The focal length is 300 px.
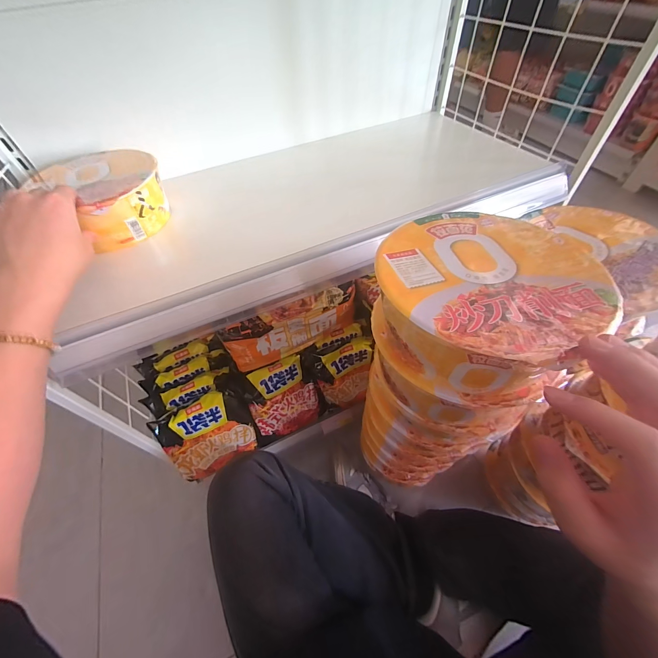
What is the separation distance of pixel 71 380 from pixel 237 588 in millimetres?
331

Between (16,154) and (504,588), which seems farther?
(504,588)

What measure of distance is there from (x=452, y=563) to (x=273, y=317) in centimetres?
48.9

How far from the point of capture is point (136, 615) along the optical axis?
576 mm

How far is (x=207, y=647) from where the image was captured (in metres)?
0.564

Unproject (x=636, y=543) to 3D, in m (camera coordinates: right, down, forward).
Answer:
(0.157, 0.110, 0.154)

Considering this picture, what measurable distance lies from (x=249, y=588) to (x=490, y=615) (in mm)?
373

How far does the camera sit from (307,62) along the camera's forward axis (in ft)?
1.549

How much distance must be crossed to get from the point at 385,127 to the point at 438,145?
144mm

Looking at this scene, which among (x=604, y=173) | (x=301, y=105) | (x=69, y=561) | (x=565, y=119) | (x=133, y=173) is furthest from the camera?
(x=604, y=173)

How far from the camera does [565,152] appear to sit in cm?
44.3

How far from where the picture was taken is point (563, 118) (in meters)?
0.434

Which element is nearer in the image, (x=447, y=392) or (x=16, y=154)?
(x=447, y=392)

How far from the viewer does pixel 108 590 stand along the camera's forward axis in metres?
0.585

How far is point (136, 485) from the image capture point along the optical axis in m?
0.703

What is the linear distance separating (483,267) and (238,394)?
443 millimetres

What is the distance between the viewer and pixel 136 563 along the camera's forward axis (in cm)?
62.7

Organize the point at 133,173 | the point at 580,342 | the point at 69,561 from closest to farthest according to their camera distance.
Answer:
the point at 580,342 → the point at 133,173 → the point at 69,561

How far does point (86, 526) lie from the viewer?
635mm

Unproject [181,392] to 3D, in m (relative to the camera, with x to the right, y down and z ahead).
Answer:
(-0.263, 0.112, 0.537)

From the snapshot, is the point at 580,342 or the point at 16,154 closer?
the point at 580,342

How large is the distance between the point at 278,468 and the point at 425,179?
697 mm

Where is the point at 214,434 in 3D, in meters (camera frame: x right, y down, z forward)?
(-0.206, 0.189, 0.539)
